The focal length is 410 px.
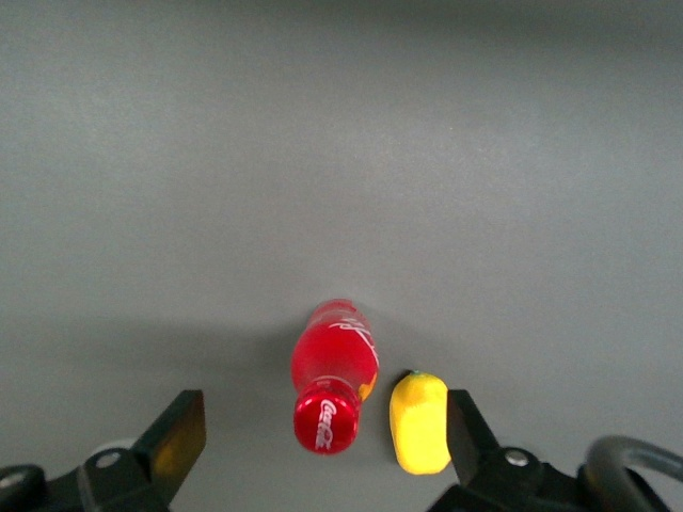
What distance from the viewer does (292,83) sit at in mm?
339

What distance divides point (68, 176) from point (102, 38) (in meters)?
0.118

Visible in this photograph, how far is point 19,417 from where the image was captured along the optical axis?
0.349m

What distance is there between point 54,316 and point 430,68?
0.379 metres

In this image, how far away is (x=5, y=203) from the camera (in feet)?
1.122

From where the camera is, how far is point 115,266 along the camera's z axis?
0.344 metres

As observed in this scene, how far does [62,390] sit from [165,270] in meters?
0.138

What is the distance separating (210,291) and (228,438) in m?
0.128

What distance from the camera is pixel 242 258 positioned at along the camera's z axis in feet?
1.131

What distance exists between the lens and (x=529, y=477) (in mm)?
88

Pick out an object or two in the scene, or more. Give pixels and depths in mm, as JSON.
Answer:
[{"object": "bottle", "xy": [335, 373], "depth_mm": 191}]

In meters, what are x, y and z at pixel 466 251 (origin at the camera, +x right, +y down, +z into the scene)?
(0.101, -0.004, 0.346)

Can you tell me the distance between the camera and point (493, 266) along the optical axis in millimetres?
347

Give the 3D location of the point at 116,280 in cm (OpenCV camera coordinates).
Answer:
(-19.4, 2.0, 34.5)

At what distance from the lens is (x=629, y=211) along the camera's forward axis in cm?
34.6
